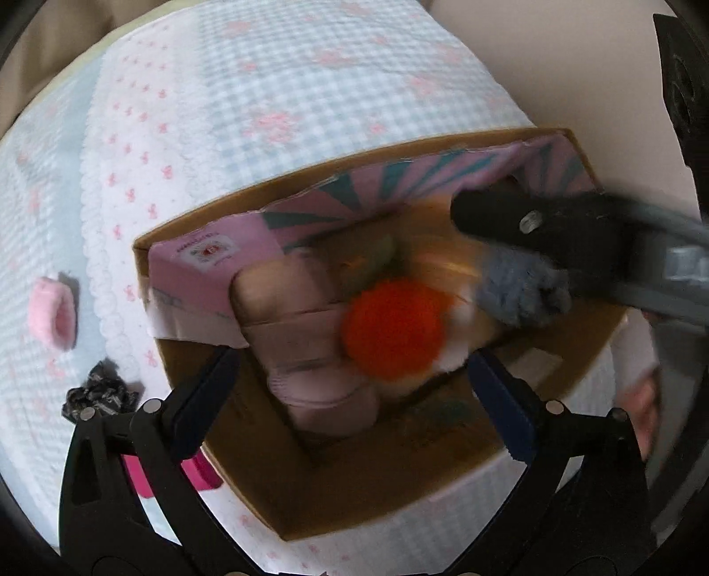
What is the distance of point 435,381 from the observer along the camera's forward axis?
0.21 m

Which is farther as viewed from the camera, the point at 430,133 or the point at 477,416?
the point at 430,133

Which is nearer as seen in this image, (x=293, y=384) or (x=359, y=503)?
(x=359, y=503)

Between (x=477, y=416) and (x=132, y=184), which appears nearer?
(x=477, y=416)

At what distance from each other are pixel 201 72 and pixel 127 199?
6.86 inches

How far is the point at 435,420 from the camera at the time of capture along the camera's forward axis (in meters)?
0.17

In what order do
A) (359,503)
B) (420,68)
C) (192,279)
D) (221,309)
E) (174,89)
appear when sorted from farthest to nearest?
(420,68), (174,89), (221,309), (192,279), (359,503)

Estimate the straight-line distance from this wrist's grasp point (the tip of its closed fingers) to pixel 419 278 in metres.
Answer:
0.07

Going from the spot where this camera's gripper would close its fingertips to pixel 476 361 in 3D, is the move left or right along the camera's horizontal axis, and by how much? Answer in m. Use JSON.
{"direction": "right", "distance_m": 0.052}

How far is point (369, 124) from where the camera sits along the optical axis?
0.779 feet

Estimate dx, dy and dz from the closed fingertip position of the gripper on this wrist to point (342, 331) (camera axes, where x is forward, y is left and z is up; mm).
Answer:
(51, 9, -3)

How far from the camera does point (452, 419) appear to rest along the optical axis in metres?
0.16

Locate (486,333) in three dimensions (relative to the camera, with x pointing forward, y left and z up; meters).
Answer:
(0.214, -0.113, -0.050)

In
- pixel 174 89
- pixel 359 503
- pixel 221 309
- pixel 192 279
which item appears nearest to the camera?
pixel 359 503

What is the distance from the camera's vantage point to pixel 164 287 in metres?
0.11

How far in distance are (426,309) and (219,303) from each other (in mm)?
138

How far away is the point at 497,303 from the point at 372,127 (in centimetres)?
19.5

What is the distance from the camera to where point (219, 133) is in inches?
8.31

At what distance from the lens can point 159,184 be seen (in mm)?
194

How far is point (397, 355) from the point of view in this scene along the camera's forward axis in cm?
17.3

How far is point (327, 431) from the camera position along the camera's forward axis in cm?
18.4

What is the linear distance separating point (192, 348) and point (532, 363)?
225 millimetres

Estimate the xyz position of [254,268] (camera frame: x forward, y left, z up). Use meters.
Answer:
(0.190, 0.074, 0.005)

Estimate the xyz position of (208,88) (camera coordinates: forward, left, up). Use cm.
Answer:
(21.6, 16.2, 20.6)

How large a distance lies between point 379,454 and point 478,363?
10.4cm

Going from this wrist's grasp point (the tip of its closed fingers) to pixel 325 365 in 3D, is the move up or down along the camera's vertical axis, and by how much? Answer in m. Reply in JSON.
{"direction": "down", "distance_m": 0.027}

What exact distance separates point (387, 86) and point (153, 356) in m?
0.36
